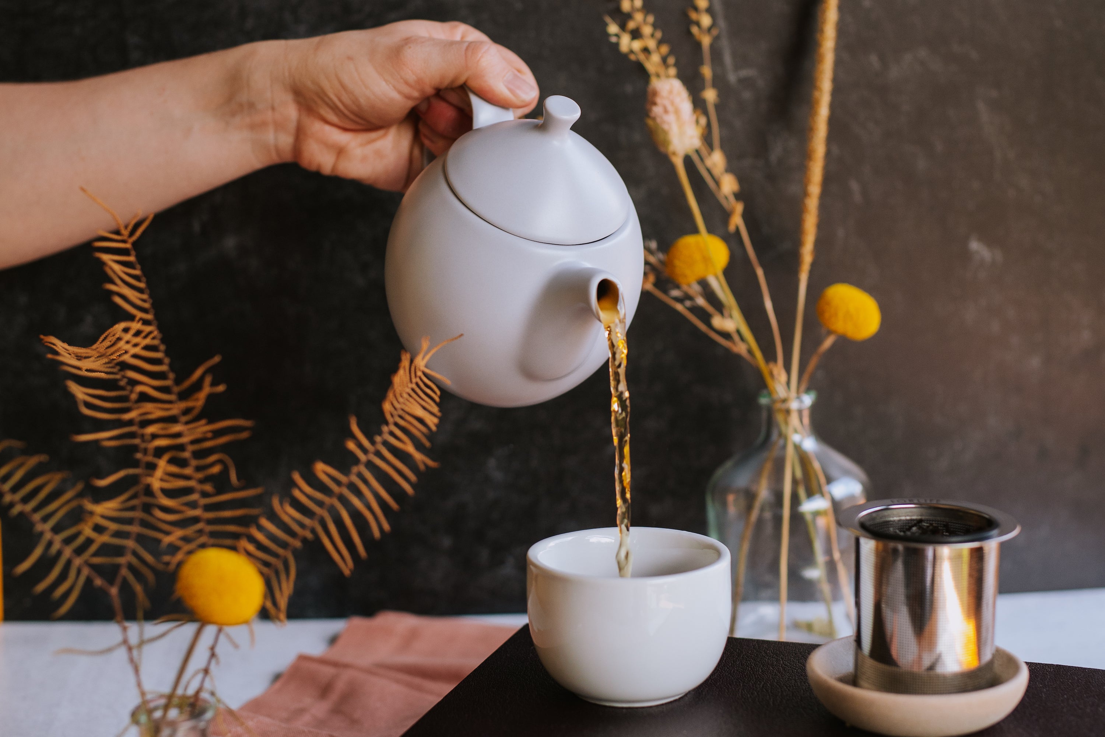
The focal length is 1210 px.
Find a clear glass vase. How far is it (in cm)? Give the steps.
Location: (808, 530)
Edges: (766, 393), (795, 639)
Span in the image = √((795 − 766)² + (639 − 393)²) = 248 px
True span ≈ 14.4 cm
Depth = focal length × true span / span in the image = 1210 × 14.4 / 248 = 70.3 cm
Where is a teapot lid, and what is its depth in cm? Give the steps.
Location: (538, 177)
Edges: (456, 142), (627, 215)
Span in the image = √((627 − 456)² + (215 − 142)²) = 186 px
True span ≈ 7.8 cm
Depth = focal length × true span / span in the image = 1210 × 7.8 / 186 = 50.7 cm
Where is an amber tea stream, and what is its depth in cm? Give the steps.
Location: (618, 412)
Edges: (611, 282), (627, 576)
Span in the image = √((627 − 611)² + (576 − 282)²) = 294 px
True span ≈ 12.5 cm
Depth = focal length × true span / span in the image = 1210 × 12.5 / 294 = 51.4 cm
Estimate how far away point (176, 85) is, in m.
0.640
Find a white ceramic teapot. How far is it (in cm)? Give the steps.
Location: (513, 255)
Edges: (486, 403), (546, 98)
Span in the image = √((546 − 486)² + (403 − 98)²) = 311 px
True span ≈ 13.0 cm
Depth = focal length × true span / span in the image = 1210 × 13.0 / 311 = 50.6 cm
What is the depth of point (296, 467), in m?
0.802
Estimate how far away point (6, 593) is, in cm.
80.6
